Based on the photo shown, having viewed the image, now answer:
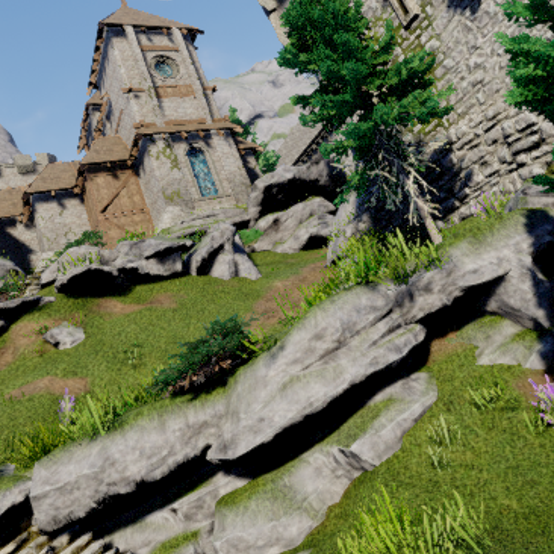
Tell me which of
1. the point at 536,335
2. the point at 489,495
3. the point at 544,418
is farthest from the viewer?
the point at 536,335

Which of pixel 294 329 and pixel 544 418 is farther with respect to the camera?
pixel 294 329

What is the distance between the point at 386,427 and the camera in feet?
24.3

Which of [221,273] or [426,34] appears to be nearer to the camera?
[426,34]

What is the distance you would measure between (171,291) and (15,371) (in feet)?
19.4

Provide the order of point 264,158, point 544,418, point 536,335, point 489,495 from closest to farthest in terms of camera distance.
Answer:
point 489,495 < point 544,418 < point 536,335 < point 264,158

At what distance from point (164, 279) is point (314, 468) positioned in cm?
1386

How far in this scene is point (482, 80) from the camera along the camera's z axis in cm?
1338

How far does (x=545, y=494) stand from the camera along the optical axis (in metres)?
5.35

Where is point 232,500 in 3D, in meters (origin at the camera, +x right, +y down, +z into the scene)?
(-0.63, 3.41, 8.44)

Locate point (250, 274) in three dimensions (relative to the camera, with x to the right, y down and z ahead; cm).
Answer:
(-100, -26, 2080)

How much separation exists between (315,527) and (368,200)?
41.8 ft

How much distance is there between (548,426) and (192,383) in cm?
595

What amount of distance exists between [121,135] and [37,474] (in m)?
29.5

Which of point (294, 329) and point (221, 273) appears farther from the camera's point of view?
point (221, 273)

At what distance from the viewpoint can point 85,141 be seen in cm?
4084

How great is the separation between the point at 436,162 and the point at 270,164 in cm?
2629

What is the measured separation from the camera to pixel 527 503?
5358 mm

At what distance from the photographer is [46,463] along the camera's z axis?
9.64 meters

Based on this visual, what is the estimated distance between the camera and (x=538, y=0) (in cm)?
445

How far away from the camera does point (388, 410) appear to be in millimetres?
7638

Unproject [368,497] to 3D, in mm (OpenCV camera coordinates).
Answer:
(1263, 2834, 6859)

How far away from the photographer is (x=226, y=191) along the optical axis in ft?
105
